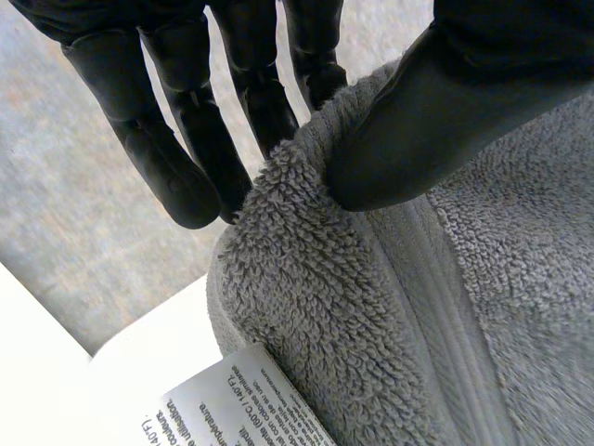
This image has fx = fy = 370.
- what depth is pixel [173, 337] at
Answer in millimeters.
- Looks like 543 millimeters.
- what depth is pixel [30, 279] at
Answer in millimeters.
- Looks like 608 millimeters.
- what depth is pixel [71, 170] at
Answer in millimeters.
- Looks like 598 millimeters.
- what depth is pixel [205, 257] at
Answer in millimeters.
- Looks like 704 millimeters.
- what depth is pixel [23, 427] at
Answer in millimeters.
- Looks like 418 millimeters.
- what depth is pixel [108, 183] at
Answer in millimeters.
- Looks like 621 millimeters.
